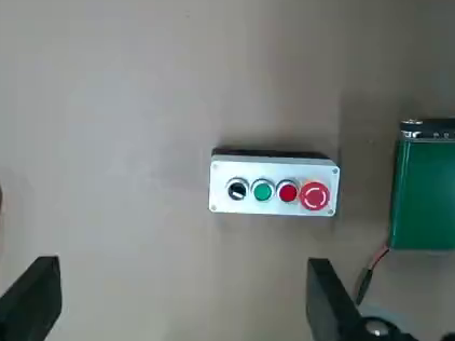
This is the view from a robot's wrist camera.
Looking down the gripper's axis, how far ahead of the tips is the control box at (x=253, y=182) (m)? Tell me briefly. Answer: 0.389 meters.
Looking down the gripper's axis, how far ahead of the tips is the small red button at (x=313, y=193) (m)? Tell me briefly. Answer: 0.378 meters.
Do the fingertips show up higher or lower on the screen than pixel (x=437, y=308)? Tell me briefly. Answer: In the camera image, the fingertips appear higher than pixel (x=437, y=308).
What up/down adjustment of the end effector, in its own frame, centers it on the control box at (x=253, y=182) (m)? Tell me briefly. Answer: Shift 0.070 meters down.
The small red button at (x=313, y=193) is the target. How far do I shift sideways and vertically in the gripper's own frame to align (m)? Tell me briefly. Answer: It's 0.136 meters to the right and 0.081 meters down.
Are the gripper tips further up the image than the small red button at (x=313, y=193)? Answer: No.
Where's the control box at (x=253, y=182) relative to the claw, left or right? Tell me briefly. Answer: Looks like right.
